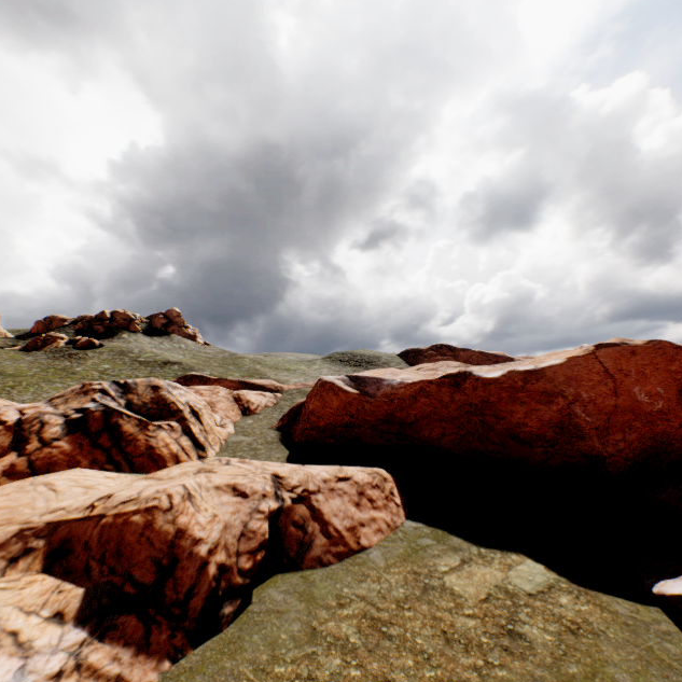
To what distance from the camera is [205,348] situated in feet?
246

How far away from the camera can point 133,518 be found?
1130 centimetres

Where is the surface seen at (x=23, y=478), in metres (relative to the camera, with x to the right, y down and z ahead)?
(-15.44, 6.74, 16.65)

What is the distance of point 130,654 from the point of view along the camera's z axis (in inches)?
364

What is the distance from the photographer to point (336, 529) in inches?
614

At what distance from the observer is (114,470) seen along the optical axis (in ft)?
63.2

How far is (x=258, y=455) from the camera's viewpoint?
2600 cm

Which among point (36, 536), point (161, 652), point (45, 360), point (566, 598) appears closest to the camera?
point (161, 652)

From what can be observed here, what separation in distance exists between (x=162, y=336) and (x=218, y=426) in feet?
162

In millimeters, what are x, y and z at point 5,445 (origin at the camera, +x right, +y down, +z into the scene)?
(-17315, 5446, 17705)

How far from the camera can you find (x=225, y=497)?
13.7 meters

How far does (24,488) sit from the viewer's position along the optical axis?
47.6ft

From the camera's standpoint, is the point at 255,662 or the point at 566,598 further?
the point at 566,598

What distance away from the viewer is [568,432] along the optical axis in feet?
73.4

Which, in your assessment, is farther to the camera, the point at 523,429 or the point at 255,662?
the point at 523,429

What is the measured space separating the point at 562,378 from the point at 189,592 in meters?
22.4

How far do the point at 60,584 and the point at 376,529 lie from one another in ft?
39.5

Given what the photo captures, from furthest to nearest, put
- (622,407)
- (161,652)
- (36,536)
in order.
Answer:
(622,407)
(36,536)
(161,652)

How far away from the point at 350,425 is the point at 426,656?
17.6 metres

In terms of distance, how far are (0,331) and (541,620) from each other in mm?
89293

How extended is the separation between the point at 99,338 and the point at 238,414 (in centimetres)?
4611

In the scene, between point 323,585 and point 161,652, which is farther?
point 323,585

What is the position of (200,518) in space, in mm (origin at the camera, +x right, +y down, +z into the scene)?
(-5071, 6466, 12425)
